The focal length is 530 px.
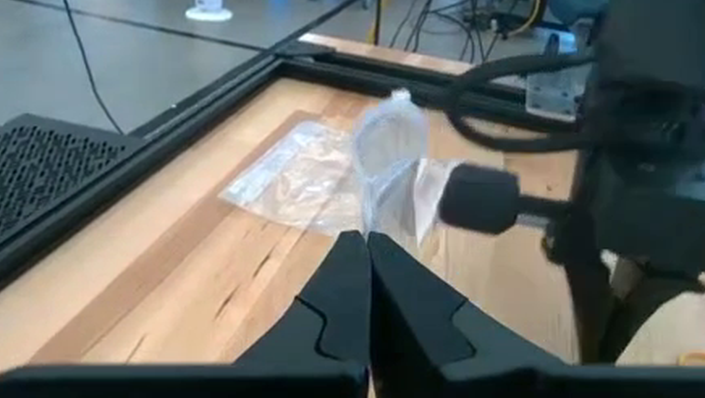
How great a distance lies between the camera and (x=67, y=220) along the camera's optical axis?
342 millimetres

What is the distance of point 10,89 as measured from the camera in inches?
83.27

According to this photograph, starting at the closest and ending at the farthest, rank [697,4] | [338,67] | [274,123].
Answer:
1. [697,4]
2. [274,123]
3. [338,67]

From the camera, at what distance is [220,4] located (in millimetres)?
3163

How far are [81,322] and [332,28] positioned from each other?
3136 millimetres

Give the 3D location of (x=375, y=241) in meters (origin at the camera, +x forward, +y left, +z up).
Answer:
(0.102, -0.004, -0.008)

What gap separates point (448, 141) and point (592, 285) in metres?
0.27

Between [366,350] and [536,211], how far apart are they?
0.24 m

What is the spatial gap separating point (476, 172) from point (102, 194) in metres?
0.26

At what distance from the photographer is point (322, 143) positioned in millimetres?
495

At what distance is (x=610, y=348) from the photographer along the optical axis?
29.0cm

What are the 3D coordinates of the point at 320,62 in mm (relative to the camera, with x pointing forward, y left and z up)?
(637, 40, 169)

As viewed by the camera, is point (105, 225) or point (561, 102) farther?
point (561, 102)

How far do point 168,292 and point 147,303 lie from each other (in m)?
0.01

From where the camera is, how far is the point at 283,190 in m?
0.42

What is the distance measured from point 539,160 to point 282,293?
0.30 m

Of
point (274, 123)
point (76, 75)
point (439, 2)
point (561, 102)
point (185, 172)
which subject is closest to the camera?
point (185, 172)

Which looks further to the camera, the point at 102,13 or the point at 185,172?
the point at 102,13

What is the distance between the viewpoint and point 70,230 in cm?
34.6

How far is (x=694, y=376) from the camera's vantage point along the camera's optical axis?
0.04 metres

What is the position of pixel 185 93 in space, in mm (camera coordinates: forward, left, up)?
(2237, 737, 466)

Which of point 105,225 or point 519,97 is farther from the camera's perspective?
point 519,97

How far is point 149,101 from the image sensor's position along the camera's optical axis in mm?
2141
